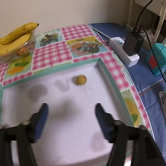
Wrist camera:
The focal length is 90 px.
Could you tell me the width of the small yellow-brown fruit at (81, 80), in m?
My estimate is 0.026 metres.
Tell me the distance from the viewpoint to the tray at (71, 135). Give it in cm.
Maybe 16.0 centimetres.
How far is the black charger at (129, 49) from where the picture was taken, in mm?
Around 207 millimetres.
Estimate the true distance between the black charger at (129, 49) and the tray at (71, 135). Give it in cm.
Looks like 26.2 centimetres.
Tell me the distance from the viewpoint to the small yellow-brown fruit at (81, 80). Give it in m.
Depth: 0.207 metres.
